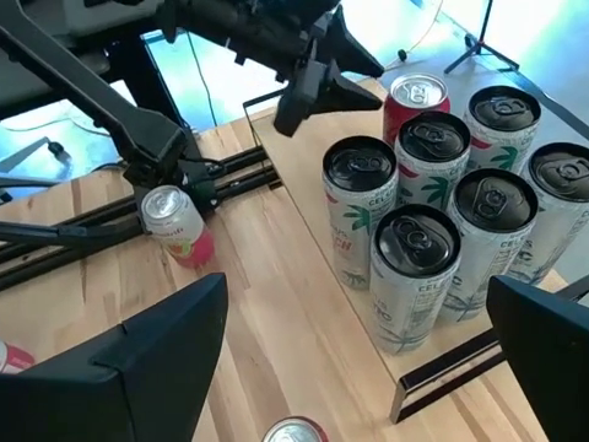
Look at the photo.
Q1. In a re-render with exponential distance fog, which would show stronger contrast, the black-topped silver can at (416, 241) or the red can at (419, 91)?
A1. the black-topped silver can

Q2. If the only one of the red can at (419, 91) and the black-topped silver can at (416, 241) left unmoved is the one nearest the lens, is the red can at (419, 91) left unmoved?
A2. no

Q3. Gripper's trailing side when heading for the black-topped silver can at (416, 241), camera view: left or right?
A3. left

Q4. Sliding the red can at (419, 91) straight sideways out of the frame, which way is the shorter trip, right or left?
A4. right

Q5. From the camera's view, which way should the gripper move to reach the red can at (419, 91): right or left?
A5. right

